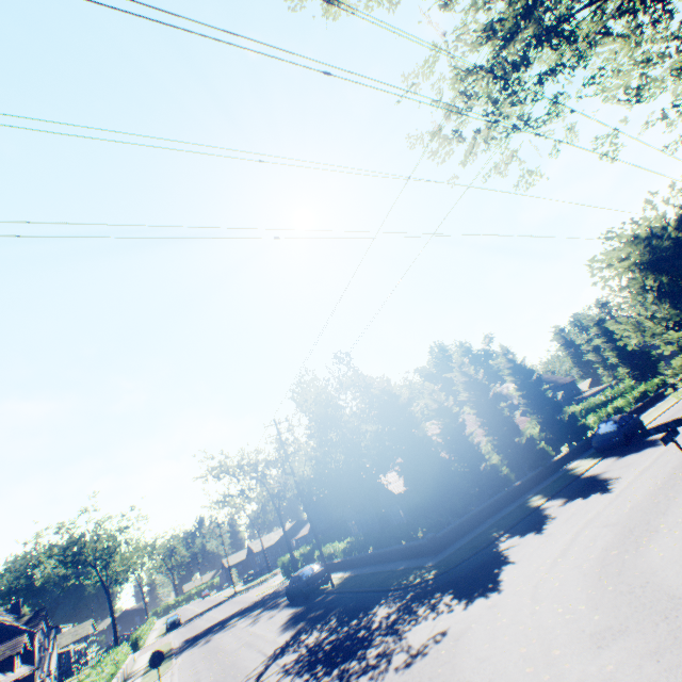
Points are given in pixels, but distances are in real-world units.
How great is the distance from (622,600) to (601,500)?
8.36m

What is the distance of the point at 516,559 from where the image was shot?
39.0ft

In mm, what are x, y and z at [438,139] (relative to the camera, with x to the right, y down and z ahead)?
(5209, -10789, 18219)

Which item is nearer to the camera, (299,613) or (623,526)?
(623,526)

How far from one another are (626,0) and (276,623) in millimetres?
33043

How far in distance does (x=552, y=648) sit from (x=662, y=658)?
195 centimetres

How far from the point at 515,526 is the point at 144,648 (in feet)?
165

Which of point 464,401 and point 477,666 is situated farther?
point 464,401

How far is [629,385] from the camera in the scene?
127 ft

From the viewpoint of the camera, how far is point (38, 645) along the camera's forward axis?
41406 mm

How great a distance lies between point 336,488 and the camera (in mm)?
26469

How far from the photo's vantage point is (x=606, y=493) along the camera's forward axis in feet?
46.7

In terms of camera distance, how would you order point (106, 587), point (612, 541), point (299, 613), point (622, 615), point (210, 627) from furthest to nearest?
1. point (106, 587)
2. point (210, 627)
3. point (299, 613)
4. point (612, 541)
5. point (622, 615)

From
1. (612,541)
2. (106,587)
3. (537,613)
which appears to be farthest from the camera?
(106,587)

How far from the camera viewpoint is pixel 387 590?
15.8 meters

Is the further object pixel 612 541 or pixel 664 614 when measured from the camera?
pixel 612 541

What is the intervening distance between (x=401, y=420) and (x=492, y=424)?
9.11 m

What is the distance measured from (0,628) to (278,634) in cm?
4599

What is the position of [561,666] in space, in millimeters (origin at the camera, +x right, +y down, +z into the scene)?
(3895, 5762, 6035)

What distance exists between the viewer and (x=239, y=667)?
15203 millimetres

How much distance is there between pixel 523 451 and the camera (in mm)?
25219

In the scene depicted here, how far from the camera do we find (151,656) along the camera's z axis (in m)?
12.6

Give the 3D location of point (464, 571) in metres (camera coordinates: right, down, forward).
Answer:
(4.80, 8.99, 13.29)
